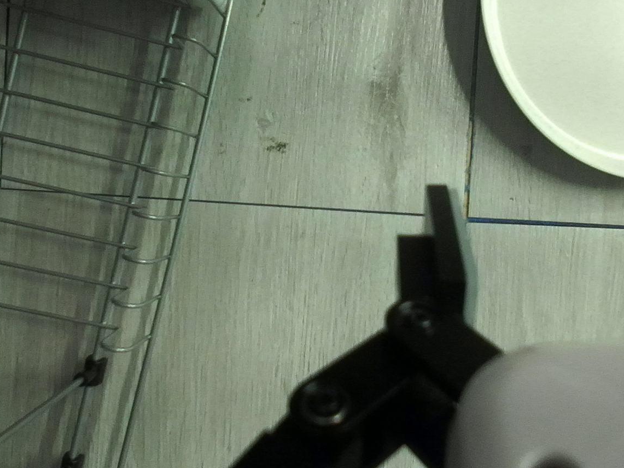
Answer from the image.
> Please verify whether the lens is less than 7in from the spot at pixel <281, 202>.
nope
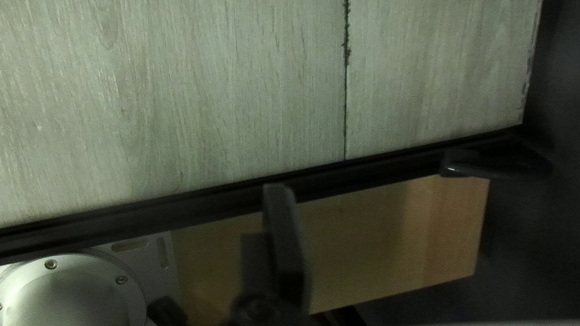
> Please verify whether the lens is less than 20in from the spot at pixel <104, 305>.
yep
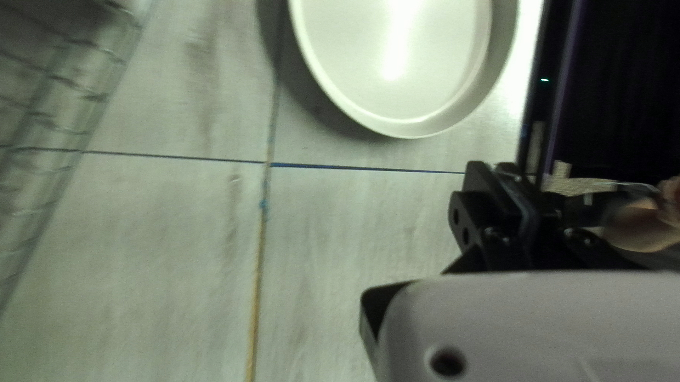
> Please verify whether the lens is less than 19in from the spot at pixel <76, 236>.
yep
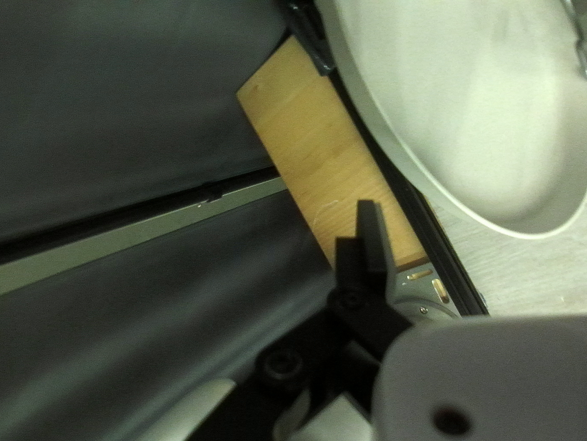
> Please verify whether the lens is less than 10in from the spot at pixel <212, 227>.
nope
